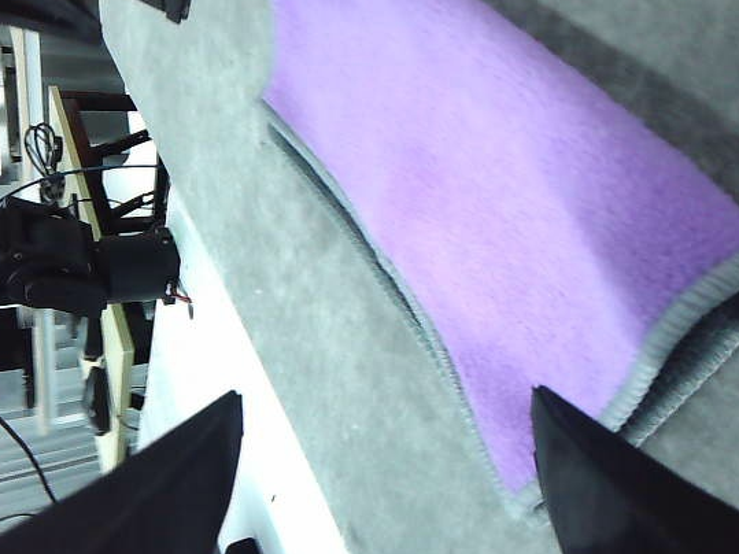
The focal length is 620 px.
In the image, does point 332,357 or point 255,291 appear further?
point 255,291

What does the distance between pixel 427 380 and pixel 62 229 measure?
0.414 m

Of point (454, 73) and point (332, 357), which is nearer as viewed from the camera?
point (454, 73)

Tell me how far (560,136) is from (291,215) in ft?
0.683

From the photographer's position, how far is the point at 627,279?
0.138 metres

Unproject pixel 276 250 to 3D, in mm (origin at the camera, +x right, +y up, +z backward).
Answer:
(-55, 16, -365)

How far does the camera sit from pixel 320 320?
0.326m

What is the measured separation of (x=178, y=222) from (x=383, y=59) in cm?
36.2

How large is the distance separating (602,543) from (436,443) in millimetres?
158

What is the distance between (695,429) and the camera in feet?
0.498

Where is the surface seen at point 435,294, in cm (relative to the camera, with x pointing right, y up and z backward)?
(2.4, -0.6, -22.1)

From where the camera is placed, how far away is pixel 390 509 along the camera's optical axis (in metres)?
0.283

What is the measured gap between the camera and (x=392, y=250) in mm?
240

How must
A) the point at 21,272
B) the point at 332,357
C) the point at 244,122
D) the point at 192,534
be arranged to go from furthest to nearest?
1. the point at 21,272
2. the point at 244,122
3. the point at 332,357
4. the point at 192,534

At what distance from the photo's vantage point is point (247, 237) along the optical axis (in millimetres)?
404

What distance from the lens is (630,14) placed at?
153 millimetres

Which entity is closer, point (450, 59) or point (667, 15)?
point (667, 15)

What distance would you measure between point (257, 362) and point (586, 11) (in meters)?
0.310

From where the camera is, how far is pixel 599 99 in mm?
154

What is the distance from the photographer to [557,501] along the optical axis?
10.8 centimetres

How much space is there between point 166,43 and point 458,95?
0.399 m

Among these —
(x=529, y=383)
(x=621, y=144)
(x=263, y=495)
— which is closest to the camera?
(x=621, y=144)

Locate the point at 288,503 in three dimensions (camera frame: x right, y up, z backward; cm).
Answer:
(-5.0, -14.0, -38.9)
